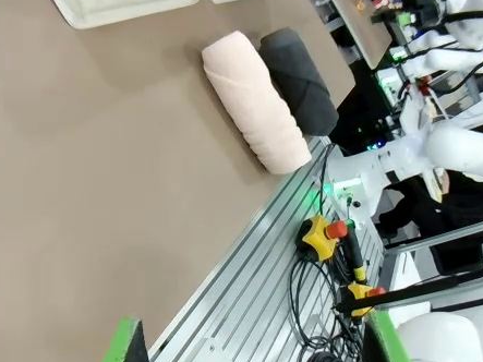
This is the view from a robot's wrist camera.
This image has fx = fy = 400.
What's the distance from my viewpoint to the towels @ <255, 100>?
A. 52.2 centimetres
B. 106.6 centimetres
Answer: A
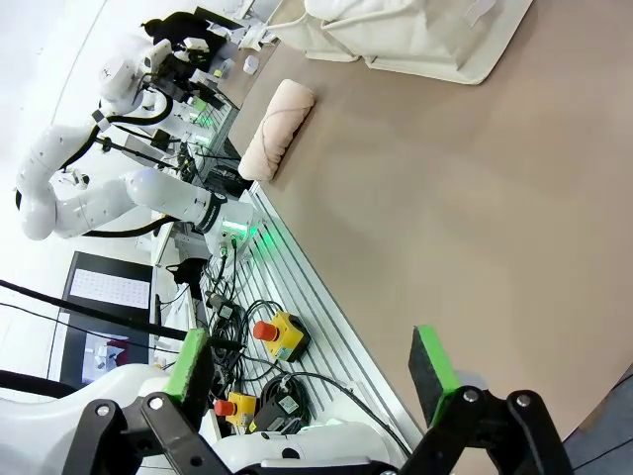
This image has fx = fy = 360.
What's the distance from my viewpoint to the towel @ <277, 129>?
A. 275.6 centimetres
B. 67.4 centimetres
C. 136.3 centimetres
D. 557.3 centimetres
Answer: B
